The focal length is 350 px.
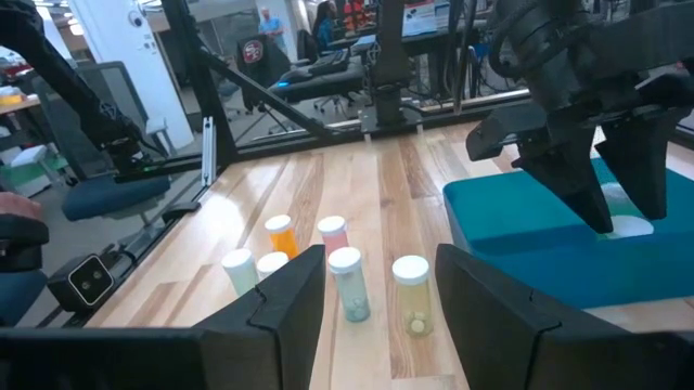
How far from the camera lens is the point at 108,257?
1.432ft

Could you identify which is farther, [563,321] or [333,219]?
[333,219]

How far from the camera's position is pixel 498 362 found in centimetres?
7.1

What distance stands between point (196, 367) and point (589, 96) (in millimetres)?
274

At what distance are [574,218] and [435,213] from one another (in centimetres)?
14.5

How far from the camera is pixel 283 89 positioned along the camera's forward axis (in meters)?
1.249

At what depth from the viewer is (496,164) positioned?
1.748ft

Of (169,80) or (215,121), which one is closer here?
(215,121)

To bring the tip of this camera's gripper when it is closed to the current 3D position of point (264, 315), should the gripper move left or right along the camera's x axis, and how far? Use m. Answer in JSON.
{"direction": "left", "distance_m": 0.025}

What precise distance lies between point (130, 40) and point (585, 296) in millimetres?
3768

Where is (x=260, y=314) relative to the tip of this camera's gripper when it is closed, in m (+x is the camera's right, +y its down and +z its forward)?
(-0.026, 0.002, -0.046)

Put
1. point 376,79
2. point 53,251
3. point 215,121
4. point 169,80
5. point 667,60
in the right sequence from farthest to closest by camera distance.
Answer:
point 169,80 > point 53,251 > point 215,121 > point 376,79 > point 667,60

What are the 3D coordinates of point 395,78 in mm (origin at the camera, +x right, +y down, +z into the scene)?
(89, -227, 672)

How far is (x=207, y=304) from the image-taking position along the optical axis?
0.356m

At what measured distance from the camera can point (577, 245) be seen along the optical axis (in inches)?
9.42

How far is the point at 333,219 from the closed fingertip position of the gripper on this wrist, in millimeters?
228

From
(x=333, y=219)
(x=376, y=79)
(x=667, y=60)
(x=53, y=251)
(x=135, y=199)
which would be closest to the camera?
(x=667, y=60)

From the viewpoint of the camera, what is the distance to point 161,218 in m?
0.590

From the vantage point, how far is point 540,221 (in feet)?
1.198

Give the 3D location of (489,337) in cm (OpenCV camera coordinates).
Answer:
(3.0, 2.9, 7.4)

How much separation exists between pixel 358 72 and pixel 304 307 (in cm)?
126.1

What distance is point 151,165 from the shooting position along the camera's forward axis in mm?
816

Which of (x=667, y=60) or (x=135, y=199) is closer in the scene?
(x=667, y=60)

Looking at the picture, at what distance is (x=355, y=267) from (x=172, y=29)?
630 mm

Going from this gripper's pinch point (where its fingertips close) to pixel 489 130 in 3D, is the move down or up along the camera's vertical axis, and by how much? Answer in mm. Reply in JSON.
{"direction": "up", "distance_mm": 66}

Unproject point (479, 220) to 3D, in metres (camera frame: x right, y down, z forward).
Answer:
(0.136, 0.023, 0.366)

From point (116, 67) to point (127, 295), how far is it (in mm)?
1657
